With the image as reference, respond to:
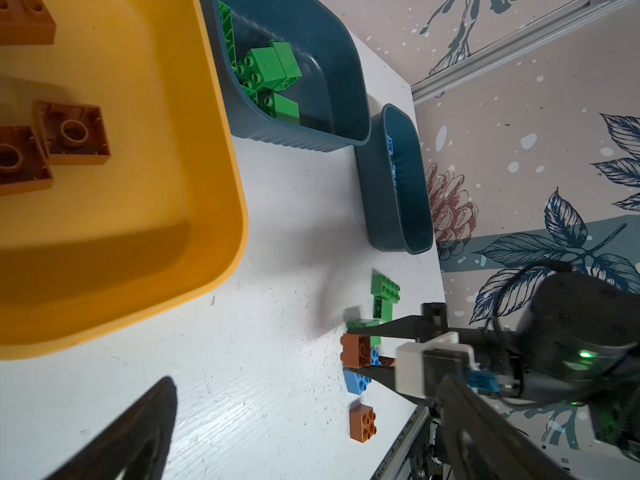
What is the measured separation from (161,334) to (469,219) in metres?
0.78

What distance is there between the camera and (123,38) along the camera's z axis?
20.5cm

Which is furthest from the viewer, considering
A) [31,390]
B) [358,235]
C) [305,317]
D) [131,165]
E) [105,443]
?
[358,235]

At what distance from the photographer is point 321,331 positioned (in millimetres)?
353

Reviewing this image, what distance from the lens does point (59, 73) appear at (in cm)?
17.3

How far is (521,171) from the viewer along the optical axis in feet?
2.24

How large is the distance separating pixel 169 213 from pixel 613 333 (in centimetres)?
33.0

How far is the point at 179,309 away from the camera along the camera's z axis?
0.22m

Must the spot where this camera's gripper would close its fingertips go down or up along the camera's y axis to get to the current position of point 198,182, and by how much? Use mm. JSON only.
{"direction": "up", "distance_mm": 94}

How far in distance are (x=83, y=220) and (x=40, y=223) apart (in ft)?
0.07

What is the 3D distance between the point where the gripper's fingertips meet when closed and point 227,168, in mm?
160

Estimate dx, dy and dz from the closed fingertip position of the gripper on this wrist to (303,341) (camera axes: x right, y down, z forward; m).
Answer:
(-0.015, 0.064, 0.231)

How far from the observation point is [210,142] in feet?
0.68

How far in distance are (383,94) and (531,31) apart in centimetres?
36.9

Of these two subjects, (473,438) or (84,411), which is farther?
(84,411)

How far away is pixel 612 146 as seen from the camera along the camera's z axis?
58.4cm

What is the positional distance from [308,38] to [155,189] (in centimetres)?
29.7

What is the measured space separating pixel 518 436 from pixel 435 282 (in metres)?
0.70

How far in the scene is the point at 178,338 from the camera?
21.7 cm

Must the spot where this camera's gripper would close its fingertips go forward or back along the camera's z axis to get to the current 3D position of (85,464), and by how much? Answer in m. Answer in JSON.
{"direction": "back", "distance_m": 0.037}

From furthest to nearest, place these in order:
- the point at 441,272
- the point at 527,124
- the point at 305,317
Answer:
the point at 441,272
the point at 527,124
the point at 305,317

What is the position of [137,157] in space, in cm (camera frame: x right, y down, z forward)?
(-14.4, -6.1, 20.5)

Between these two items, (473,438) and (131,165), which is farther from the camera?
(131,165)

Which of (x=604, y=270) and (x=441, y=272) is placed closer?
(x=604, y=270)

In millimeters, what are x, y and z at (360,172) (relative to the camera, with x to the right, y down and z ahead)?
(69, -110, 471)

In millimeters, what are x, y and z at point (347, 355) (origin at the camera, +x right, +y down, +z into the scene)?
(30, 120, 307)

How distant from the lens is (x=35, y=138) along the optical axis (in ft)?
0.47
